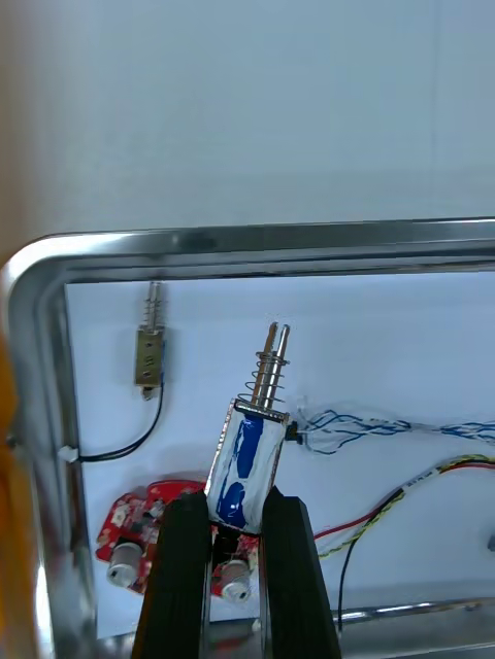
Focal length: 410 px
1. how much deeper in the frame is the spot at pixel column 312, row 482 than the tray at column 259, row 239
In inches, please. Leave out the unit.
2
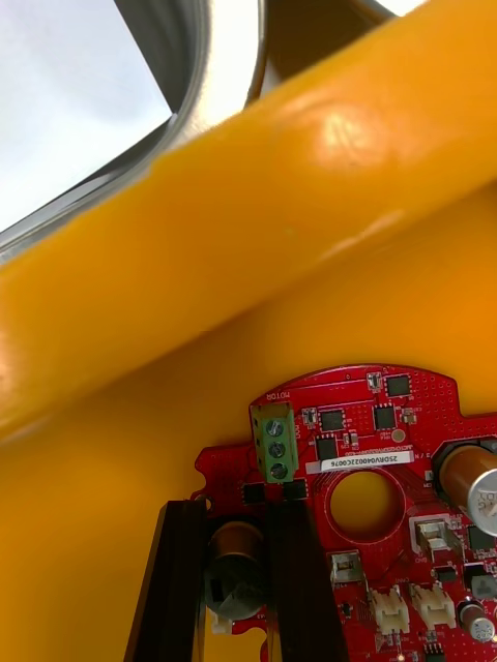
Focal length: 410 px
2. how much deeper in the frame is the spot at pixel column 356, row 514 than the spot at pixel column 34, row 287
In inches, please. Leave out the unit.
3
